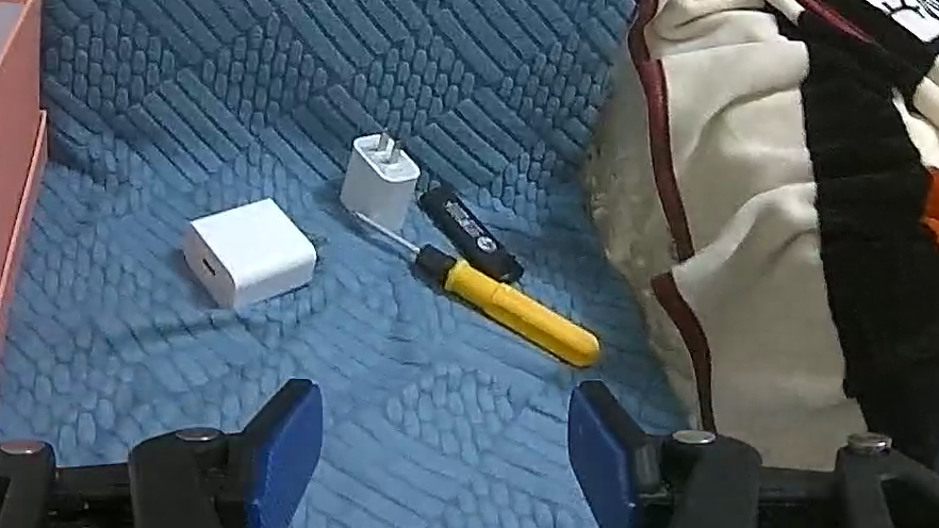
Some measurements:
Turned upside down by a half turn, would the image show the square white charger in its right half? yes
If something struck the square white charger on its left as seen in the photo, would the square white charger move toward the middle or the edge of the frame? the middle
